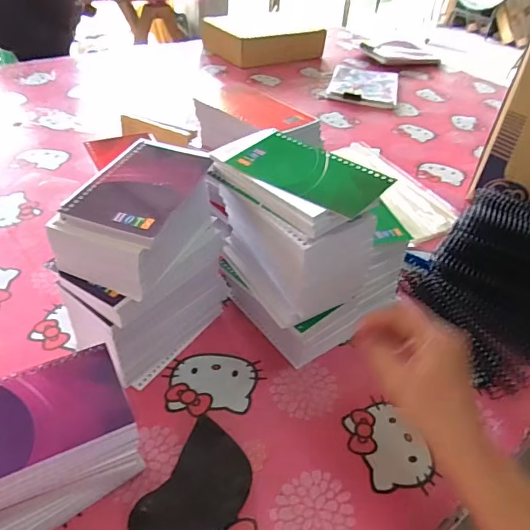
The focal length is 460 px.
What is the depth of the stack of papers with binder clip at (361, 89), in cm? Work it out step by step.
Edge pixels: (328, 83), (397, 94)
True span ≈ 17.2 cm
Apparent span = √((397 - 328)² + (94 - 83)²) = 70 px
Depth = focal length · true span / apparent span = 460 · 17.2 / 70 = 113.0 cm
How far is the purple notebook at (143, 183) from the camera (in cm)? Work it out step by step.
Edge pixels: (58, 211), (210, 159)
True span ≈ 13.8 cm
Apparent span = √((210 - 58)² + (211 - 159)²) = 161 px
Depth = focal length · true span / apparent span = 460 · 13.8 / 161 = 39.4 cm
